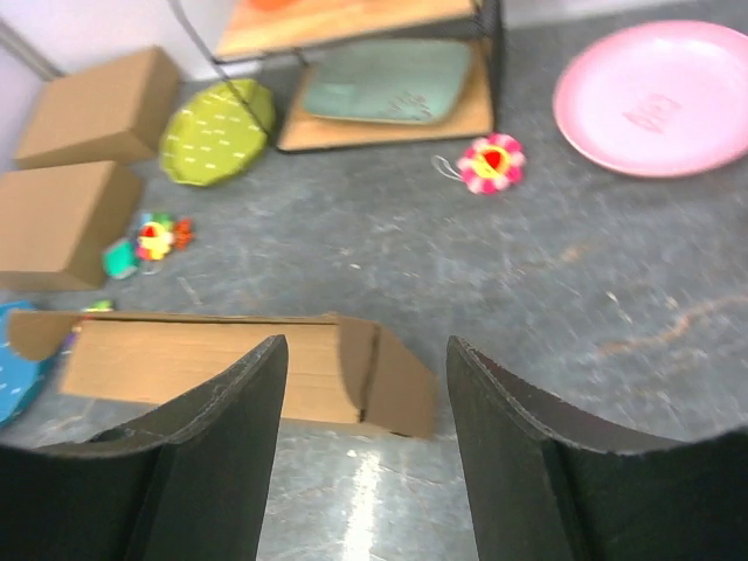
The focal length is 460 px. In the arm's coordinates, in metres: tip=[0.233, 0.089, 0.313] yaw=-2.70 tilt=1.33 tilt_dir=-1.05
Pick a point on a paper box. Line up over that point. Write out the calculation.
Paper box: at (354, 379)
Where the gripper would land: (481, 443)
Gap right in the picture ≈ -0.047 m
Gap up in the picture ≈ 0.019 m
Picture right, in the arm's axes = (cos(yaw), sin(yaw)) = (cos(-2.70), sin(-2.70)) = (-0.904, -0.427)
Picture up, in the arm's axes = (-sin(yaw), cos(yaw)) = (0.427, -0.904)
Move = gap right × picture right + gap up × picture up = -0.047 × (-0.904, -0.427) + 0.019 × (0.427, -0.904) = (0.051, 0.003) m
New position = tip + move = (0.233, 0.089) + (0.051, 0.003) = (0.284, 0.092) m
Length of the move = √(0.051² + 0.003²) = 0.051 m
Lined up before the move (within 0.02 m)? 0.051 ≥ 0.02, so no
